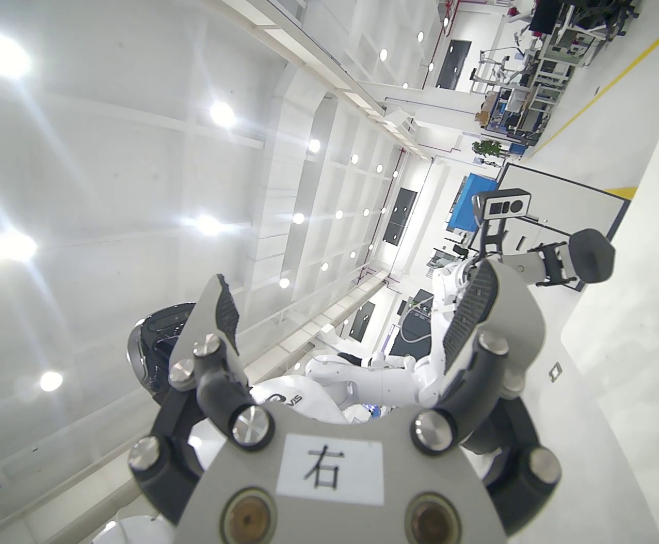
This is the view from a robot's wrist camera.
What's the camera's distance to the point at (x=526, y=303)? Measure in meters.
=> 0.08 m
the depth at the point at (x=270, y=244)? Measure in meters.
=> 4.38 m
the depth at the point at (x=341, y=49)? Measure in meters.
=> 3.92 m
Can you tell how far the point at (x=304, y=44) is from the camera? Measure in meters.
=> 2.98 m
Tell me the distance between the camera and the point at (x=355, y=90). Measure in meters.
=> 3.93 m
Give the 3D distance separating the point at (x=526, y=303) and the point at (x=355, y=90). Measure in meters.
=> 4.94 m
